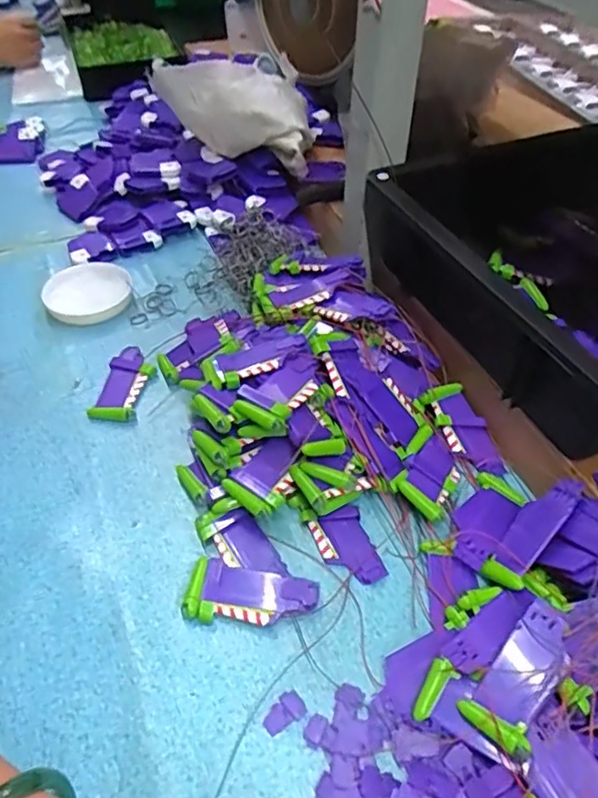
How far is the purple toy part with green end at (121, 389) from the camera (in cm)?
55.4
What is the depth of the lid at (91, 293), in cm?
64.6
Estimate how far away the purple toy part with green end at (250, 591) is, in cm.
41.1
